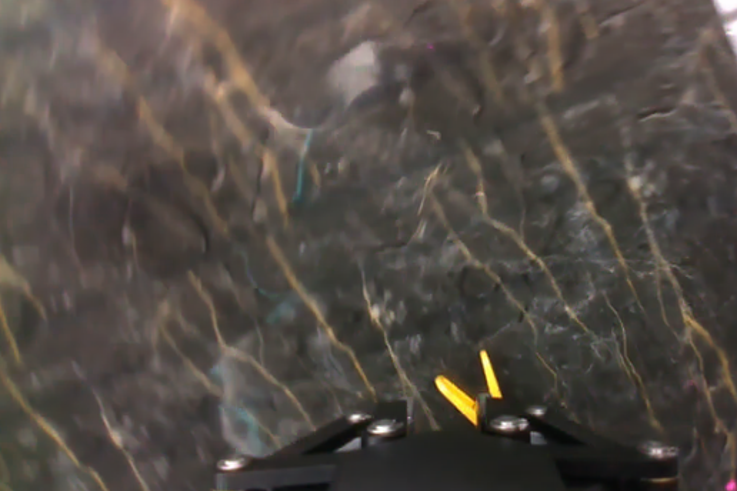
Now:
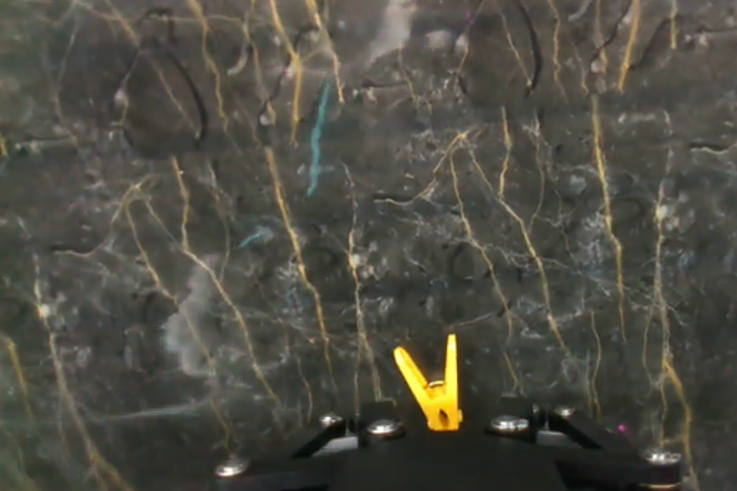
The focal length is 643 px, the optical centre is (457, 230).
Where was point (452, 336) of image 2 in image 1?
[483, 352]
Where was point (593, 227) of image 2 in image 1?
[578, 216]
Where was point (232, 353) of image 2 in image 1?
[291, 425]
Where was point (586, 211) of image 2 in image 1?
[567, 204]
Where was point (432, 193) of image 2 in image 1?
[423, 231]
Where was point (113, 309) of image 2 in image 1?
[175, 417]
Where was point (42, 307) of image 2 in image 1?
[114, 434]
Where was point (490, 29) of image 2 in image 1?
[426, 76]
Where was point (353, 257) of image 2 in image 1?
[373, 309]
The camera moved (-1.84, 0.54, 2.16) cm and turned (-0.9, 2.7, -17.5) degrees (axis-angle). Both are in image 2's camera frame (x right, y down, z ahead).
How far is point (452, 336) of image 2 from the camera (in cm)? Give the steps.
Match in image 1: (483, 352)
Lens distortion: small
Without the rotation = (483, 352) rotated by (0.9, -2.7, 17.5) degrees = (417, 339)
Disparity in x = 417 - 452 = -35 px
Pixels from centre = 417 - 457 = -40 px
Depth = (focal length * move right - pixels from centre * move ahead) / disparity = (643 * (-1.84) - (-40) * 2.16) / (-35) = (-1183.12 - (-86.4)) / (-35) = -1096.72 / (-35) = 31.3 cm
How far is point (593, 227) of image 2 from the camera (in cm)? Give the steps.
Match in image 1: (578, 216)
Lens distortion: small
Without the rotation = (578, 216) rotated by (0.9, -2.7, 17.5) degrees = (547, 238)
Disparity in x = 547 - 593 = -46 px
Pixels from centre = 547 - 457 = 90 px
Depth = (focal length * move right - pixels from centre * move ahead) / disparity = (643 * (-1.84) - 90 * 2.16) / (-46) = (-1183.12 - 194.4) / (-46) = -1377.52 / (-46) = 29.9 cm
